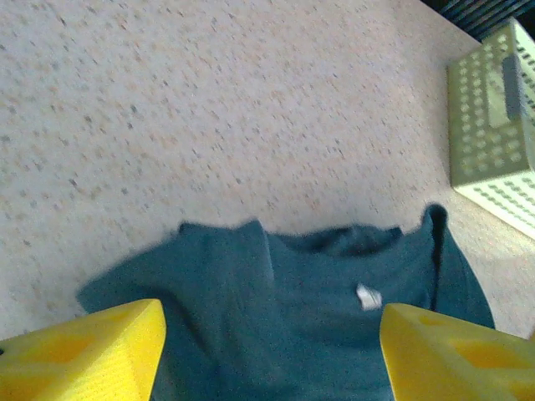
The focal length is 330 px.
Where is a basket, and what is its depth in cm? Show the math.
Position in the image: (491, 83)
Opposite edges: (491, 35), (491, 212)
Apparent span = 212 - 35 = 177 px
Real span ≈ 21.6 cm
Distance = focal length · real span / apparent span = 330 · 21.6 / 177 = 40.3 cm
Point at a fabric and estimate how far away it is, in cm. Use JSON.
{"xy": [270, 323], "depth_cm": 13.2}
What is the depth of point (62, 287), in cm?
15.7
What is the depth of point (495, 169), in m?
0.33
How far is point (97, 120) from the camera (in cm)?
18.4
